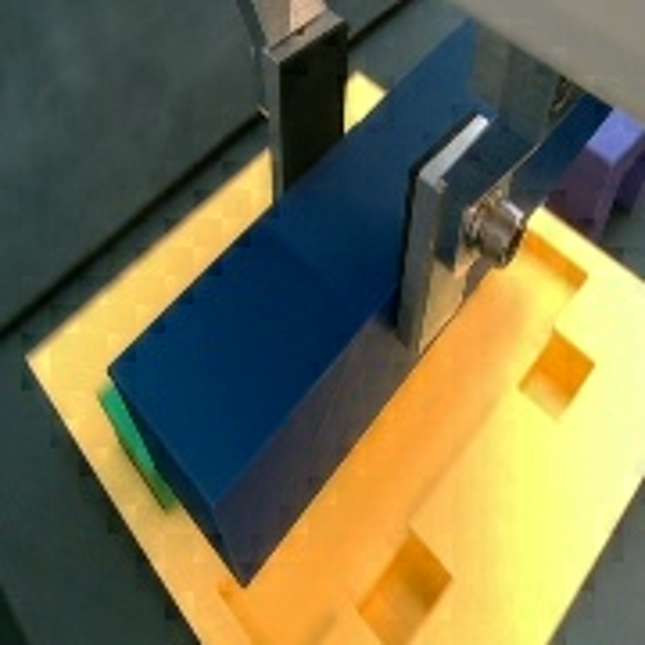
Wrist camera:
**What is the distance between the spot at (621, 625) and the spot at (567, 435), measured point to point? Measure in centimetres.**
7.6cm

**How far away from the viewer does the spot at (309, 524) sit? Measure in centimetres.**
22.9cm

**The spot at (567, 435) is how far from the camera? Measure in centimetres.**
23.2cm

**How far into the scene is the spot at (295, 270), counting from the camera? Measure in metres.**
0.131m

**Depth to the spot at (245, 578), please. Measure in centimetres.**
13.6cm

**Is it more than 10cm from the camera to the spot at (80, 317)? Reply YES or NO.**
YES

